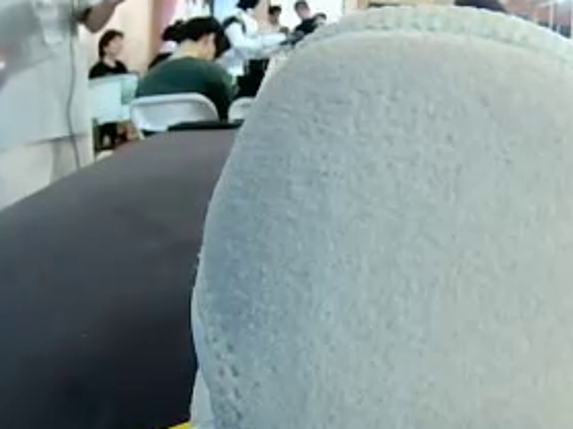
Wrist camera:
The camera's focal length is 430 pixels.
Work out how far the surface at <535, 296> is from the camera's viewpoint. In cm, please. Approximately 4.8 centimeters.
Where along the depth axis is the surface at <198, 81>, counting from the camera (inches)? Looks like 67.2 inches.
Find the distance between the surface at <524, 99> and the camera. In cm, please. It's about 5.1 centimeters away.
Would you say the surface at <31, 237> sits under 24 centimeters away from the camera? Nope.
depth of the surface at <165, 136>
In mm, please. Roughly 785 millimeters.
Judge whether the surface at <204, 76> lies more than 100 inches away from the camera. Nope.
